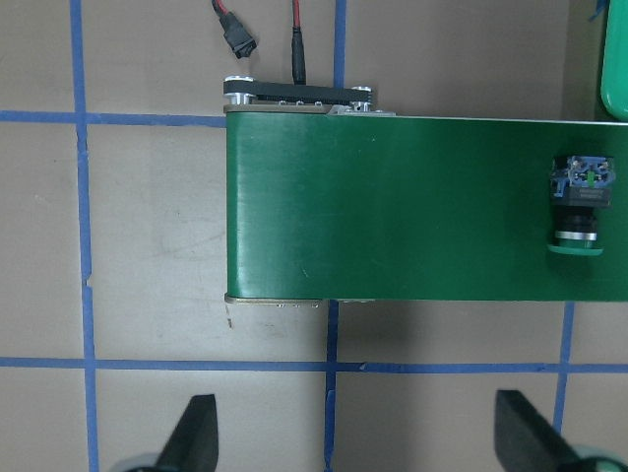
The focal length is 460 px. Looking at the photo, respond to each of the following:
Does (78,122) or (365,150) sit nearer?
(365,150)

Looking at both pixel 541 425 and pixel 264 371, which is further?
pixel 264 371

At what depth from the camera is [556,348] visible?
0.466m

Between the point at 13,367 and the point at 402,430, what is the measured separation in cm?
39.9

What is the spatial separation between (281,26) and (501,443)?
389mm

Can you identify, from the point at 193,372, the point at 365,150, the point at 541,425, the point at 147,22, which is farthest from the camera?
the point at 193,372

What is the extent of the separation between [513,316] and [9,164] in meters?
0.511

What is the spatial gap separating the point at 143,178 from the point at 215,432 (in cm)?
33.8

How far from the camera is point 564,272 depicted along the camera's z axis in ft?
1.256

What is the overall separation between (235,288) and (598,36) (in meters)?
0.409

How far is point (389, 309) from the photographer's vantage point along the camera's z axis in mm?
457

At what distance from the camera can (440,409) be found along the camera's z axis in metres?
0.472

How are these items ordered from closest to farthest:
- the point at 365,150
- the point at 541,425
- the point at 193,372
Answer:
the point at 541,425, the point at 365,150, the point at 193,372

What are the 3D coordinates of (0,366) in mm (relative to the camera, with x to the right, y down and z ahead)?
(-313, 130, 455)

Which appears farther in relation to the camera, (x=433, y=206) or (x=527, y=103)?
(x=527, y=103)

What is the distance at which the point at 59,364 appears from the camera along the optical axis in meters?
0.456

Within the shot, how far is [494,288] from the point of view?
1.252ft

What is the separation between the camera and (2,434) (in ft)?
1.524

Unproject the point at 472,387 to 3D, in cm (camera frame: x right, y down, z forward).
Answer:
(16.4, 15.7, 47.0)

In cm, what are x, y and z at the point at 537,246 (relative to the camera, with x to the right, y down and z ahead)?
(18.7, 0.9, 38.0)

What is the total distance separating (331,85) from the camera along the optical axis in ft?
1.401

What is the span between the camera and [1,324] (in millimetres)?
449
